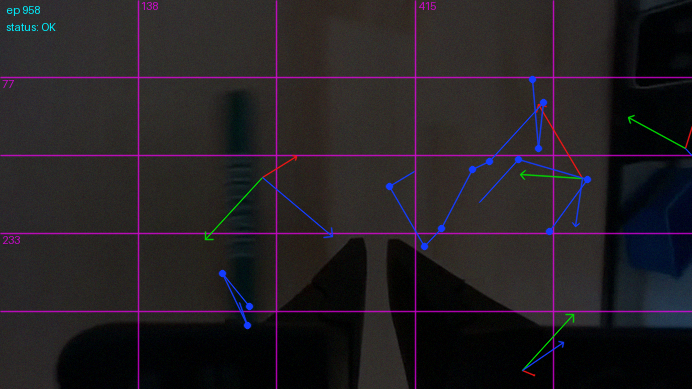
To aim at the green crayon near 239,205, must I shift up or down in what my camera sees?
up

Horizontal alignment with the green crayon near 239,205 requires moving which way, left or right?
left

